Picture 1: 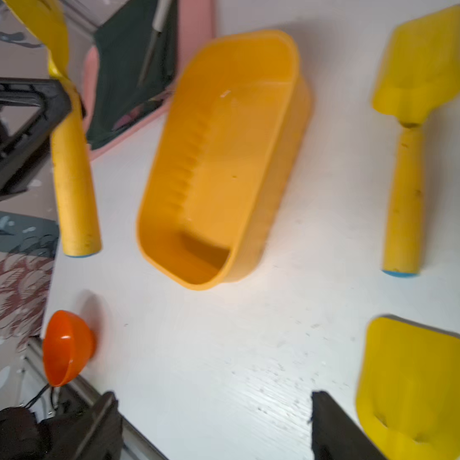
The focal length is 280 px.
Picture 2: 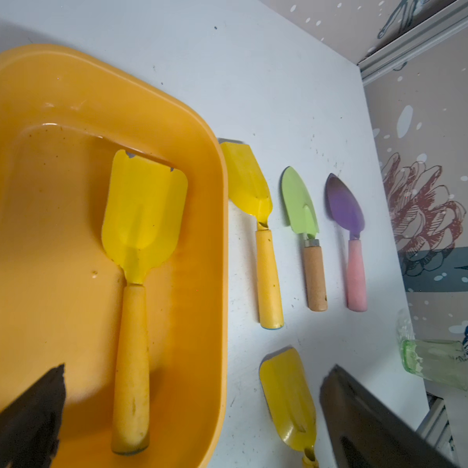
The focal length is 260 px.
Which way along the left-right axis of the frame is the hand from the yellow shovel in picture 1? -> left
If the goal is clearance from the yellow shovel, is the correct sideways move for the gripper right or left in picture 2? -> right
